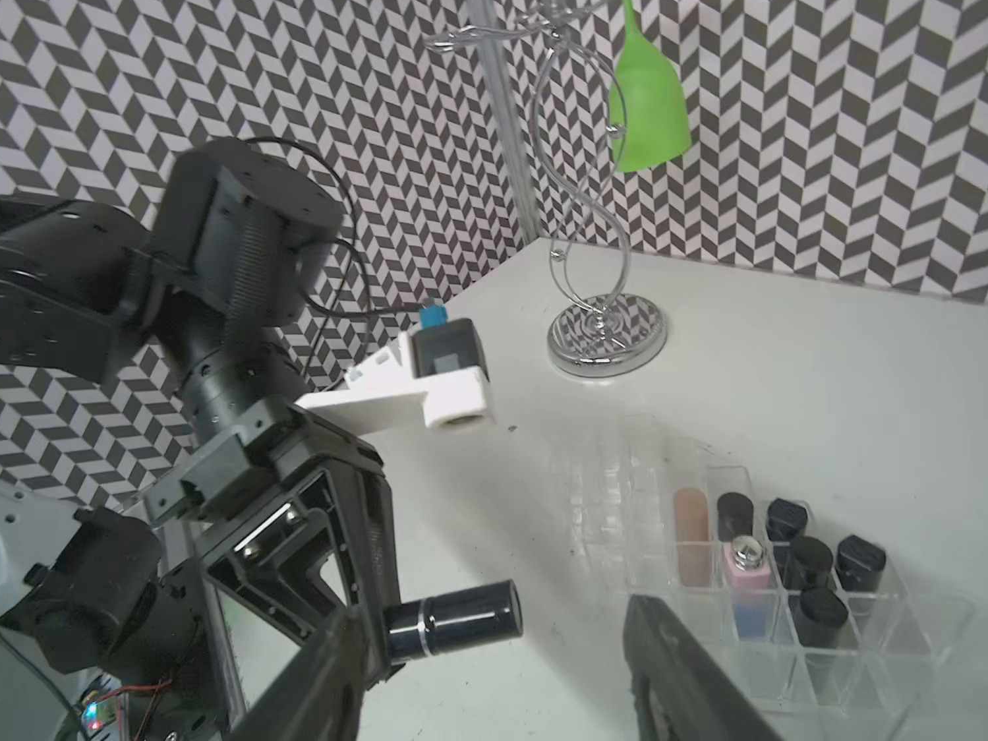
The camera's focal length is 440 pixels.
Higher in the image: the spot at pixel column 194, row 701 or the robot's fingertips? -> The robot's fingertips
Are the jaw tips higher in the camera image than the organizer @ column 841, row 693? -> Yes
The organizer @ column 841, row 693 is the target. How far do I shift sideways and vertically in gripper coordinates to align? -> Right by 20.3 cm; down by 17.8 cm
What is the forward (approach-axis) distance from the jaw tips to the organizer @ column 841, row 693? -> 8.5 cm
